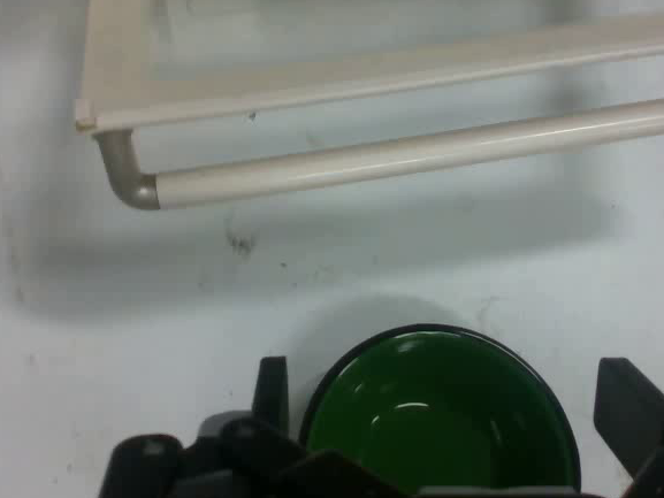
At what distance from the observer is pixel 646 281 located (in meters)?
0.508

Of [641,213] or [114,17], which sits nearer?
[114,17]

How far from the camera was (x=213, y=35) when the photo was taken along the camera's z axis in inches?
21.35

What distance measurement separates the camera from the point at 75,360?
470 millimetres

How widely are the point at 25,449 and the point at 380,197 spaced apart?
0.966 feet

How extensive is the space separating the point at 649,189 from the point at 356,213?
0.221 meters

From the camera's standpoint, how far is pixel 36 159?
1.670 ft

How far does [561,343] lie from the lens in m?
0.491

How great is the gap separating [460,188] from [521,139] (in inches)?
5.04

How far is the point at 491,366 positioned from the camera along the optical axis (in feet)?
1.385

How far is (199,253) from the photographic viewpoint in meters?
0.496

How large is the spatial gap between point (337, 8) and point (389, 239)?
0.195 metres

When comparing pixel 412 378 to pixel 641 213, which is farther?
pixel 641 213

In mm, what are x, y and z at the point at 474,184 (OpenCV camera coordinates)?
(107, -48, 522)

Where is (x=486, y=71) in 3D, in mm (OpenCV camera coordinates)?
(83, -96, 379)

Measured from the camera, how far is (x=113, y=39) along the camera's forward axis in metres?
0.408

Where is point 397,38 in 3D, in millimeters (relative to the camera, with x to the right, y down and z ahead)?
(52, -166, 551)

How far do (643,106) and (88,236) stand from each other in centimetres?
36.8

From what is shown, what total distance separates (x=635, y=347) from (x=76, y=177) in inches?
16.38

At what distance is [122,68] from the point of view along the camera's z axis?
39.0cm

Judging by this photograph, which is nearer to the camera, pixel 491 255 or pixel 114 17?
pixel 114 17
